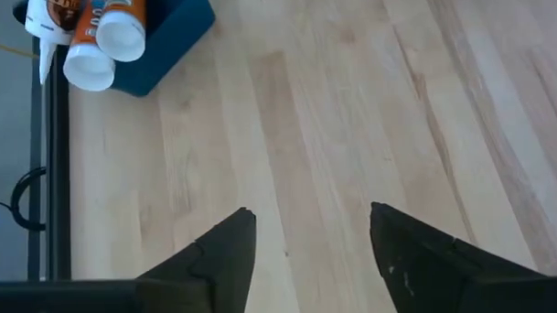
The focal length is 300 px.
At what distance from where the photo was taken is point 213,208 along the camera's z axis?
36.8cm

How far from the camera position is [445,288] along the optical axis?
0.06 metres

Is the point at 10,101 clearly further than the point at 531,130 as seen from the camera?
Yes

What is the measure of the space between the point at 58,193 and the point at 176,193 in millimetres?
180

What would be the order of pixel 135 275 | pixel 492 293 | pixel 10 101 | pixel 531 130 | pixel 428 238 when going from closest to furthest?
1. pixel 492 293
2. pixel 428 238
3. pixel 531 130
4. pixel 135 275
5. pixel 10 101

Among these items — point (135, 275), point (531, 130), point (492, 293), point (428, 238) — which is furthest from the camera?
point (135, 275)

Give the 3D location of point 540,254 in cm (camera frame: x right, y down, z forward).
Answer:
(24.9, 9.3, 27.3)

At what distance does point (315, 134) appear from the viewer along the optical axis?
35.6 centimetres

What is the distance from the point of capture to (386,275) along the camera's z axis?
0.09 meters

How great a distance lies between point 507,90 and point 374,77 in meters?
0.14

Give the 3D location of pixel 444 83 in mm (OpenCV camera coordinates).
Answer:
(188, -82, 331)

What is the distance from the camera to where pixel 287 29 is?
0.40 metres

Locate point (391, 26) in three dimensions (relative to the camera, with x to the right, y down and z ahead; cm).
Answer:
(14.0, -16.1, 36.3)

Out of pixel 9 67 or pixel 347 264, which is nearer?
pixel 347 264

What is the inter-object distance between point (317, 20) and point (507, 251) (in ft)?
1.11

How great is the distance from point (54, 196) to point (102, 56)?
21.6cm

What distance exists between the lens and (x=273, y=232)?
0.34 meters

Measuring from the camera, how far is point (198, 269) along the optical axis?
0.06 metres

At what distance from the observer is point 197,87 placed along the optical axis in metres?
0.41

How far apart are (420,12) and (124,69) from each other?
373 mm

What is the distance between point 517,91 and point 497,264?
0.34 m

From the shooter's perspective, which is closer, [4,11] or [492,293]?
[492,293]

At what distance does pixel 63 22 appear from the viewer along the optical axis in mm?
404
